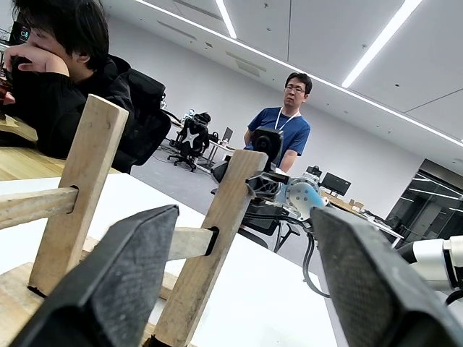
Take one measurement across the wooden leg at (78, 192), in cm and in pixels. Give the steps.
Physical size: about 20.6 cm
Edge pixels: (45, 294), (109, 103)
Size in pixels = sqrt((109 - 45)^2 + (294 - 103)^2) = 201 px
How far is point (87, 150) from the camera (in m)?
0.202
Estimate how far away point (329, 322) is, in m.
0.479
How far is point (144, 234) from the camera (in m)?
0.070
